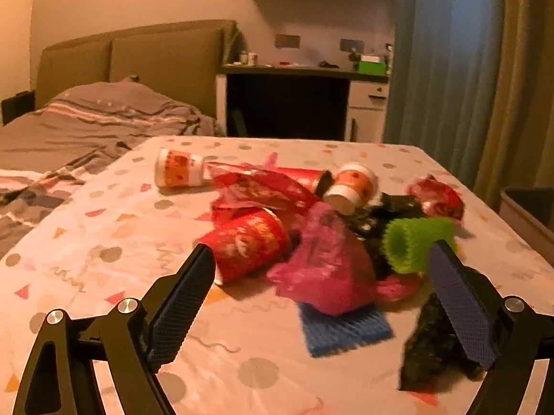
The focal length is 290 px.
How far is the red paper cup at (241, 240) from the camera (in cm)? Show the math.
Real span ≈ 5.8 cm
Opposite edges: (231, 219), (256, 269)
Span in pixels = sqrt((256 - 231)^2 + (269 - 219)^2) = 56 px
Depth = focal length * real span / span in pixels = 290 * 5.8 / 56 = 30.0 cm
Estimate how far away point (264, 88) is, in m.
1.709
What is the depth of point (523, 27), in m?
0.481
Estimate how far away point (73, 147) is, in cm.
91.7
